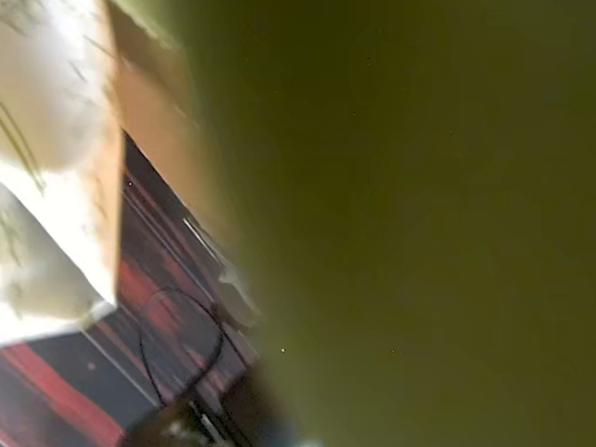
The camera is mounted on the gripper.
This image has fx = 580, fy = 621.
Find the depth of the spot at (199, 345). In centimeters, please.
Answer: 75.1 cm
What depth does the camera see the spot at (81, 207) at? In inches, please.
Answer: 7.6 in
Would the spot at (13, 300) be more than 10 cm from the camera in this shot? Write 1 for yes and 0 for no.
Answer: 1
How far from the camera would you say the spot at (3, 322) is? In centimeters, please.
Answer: 22.2 cm
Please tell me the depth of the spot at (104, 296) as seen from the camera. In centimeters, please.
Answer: 22.5 cm
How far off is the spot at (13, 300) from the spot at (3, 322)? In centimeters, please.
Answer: 1.0 cm
